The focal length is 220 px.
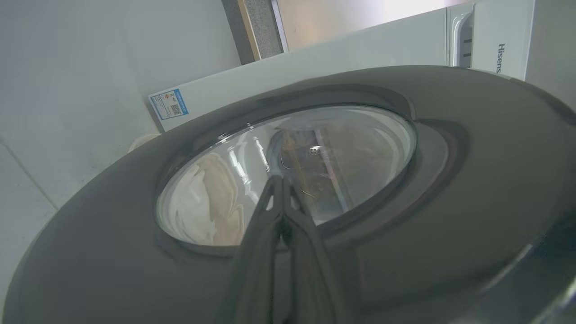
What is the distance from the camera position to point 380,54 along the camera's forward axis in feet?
1.320

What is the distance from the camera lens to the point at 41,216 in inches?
16.65

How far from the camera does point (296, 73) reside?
43.0cm

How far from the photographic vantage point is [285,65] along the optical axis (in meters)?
0.430

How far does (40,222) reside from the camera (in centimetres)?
42.2

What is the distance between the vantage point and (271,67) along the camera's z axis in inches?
17.05

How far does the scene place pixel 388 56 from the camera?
15.85 inches

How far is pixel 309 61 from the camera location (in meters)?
0.422

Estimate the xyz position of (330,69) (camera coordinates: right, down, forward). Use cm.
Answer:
(8.4, -16.4, 41.8)

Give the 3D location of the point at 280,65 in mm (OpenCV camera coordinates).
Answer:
(-12, -176, 431)

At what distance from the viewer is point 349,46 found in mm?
404
